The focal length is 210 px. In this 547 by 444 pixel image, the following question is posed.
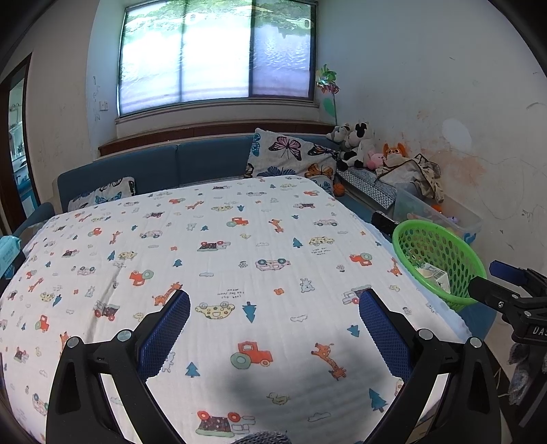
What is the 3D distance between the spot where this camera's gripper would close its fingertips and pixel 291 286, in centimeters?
16.7

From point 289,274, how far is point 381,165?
1.139m

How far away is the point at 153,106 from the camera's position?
1533 mm

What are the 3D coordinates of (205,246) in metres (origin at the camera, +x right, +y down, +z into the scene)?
(-0.119, 0.026, 0.361)

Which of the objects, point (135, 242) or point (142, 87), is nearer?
point (135, 242)

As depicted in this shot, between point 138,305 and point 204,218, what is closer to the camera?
point 138,305

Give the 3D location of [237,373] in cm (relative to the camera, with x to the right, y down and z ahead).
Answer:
(-3.7, 14.7, 18.0)

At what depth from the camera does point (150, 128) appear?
156.0 cm

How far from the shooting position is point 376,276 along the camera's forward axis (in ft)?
0.998

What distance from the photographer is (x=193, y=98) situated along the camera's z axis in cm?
162.6

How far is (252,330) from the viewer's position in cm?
22.8

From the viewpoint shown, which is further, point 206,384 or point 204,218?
point 204,218

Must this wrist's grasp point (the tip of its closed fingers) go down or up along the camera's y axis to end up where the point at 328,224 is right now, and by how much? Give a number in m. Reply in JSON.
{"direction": "up", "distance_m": 0.051}

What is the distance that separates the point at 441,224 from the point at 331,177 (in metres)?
0.828

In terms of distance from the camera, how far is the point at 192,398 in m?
0.149

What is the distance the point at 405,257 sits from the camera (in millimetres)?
332

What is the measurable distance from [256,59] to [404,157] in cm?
167.7

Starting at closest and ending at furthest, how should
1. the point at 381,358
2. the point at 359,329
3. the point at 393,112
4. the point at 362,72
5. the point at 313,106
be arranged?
the point at 381,358 < the point at 359,329 < the point at 393,112 < the point at 362,72 < the point at 313,106

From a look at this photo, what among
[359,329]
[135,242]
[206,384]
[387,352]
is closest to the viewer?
[387,352]

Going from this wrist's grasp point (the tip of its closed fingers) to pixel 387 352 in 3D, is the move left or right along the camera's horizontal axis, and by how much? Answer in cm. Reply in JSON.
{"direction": "right", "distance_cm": 4.8}

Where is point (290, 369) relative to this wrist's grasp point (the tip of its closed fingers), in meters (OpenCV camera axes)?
(0.019, 0.109, 0.056)

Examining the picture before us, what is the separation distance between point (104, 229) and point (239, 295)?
40.2 centimetres

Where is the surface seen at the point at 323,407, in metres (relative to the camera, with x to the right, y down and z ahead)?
(0.049, 0.171, 0.147)

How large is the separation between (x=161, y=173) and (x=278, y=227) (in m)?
1.113

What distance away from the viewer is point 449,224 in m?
0.589

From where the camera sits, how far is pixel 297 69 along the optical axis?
170.2 cm

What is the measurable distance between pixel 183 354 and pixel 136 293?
0.130 meters
